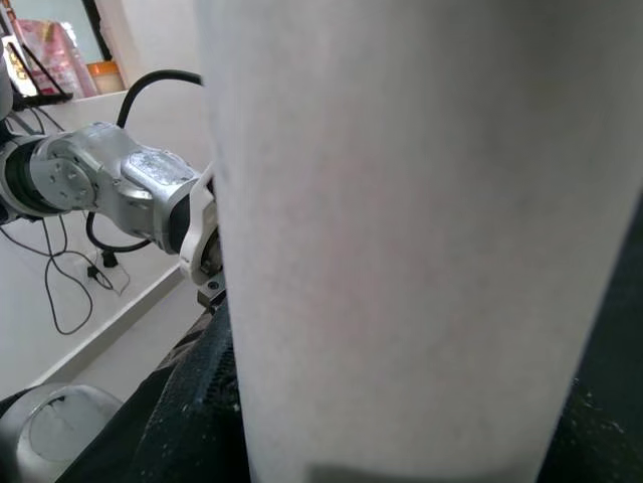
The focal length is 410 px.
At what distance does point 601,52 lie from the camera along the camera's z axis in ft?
0.136

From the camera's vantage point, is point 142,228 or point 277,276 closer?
point 277,276

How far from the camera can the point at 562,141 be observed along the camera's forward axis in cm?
4.4

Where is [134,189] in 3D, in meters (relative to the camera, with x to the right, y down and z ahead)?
(-0.126, -0.032, 0.273)

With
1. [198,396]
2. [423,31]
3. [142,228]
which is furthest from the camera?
[142,228]

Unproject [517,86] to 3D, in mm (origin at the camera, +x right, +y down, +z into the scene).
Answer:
(20, -16, 42)

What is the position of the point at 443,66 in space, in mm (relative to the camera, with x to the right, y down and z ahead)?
(12, -17, 42)

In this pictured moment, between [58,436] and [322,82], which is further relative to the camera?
[58,436]

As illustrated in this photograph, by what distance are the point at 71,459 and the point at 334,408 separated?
333 millimetres

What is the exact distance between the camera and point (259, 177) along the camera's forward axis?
2.00 inches

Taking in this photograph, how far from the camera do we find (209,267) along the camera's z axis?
0.236 metres

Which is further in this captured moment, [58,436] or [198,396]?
[58,436]

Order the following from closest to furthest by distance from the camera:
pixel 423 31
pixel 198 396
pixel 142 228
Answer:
pixel 423 31, pixel 198 396, pixel 142 228

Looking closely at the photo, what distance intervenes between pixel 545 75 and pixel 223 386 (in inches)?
2.34

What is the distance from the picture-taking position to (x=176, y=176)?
0.849 ft

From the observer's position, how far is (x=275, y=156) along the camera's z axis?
49mm

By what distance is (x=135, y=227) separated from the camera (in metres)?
0.279

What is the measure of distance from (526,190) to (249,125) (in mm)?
33

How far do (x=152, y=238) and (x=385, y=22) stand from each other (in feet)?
0.833

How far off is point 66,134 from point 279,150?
1.003 feet

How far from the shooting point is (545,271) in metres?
0.050

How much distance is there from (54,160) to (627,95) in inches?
12.99

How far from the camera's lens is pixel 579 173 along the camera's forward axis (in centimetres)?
4.6
